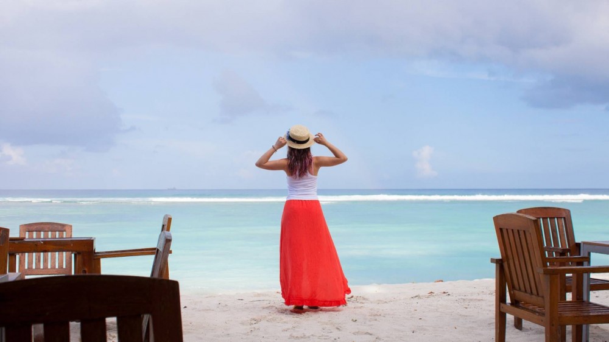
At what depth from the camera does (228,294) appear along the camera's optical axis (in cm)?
622

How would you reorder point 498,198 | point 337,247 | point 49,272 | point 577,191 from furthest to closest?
1. point 577,191
2. point 498,198
3. point 337,247
4. point 49,272

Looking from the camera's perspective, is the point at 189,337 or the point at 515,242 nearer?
the point at 515,242

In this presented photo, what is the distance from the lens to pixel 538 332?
4.26 m

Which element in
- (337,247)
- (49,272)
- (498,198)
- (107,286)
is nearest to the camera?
(107,286)

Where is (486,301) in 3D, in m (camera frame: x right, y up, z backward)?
(1.71, -1.23, -5.57)

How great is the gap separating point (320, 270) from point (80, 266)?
1.96m

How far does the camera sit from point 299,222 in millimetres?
5098

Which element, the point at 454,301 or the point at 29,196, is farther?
the point at 29,196

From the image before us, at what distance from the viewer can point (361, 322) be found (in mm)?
4707

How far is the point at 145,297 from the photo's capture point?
116 centimetres

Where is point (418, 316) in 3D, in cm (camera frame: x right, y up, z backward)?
(95, -121, -495)

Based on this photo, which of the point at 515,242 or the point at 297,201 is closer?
the point at 515,242

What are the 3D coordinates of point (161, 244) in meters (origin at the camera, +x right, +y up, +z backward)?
(-0.50, -0.25, -2.05)

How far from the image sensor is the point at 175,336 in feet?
3.89

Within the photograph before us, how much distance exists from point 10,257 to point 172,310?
3.66 meters

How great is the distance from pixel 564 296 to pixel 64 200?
33.4m

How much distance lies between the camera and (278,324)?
4.65 meters

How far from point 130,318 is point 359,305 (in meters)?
4.49

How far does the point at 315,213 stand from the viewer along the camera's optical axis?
5125mm

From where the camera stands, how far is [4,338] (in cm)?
113

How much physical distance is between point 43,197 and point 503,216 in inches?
1588

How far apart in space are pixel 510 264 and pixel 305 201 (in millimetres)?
2103
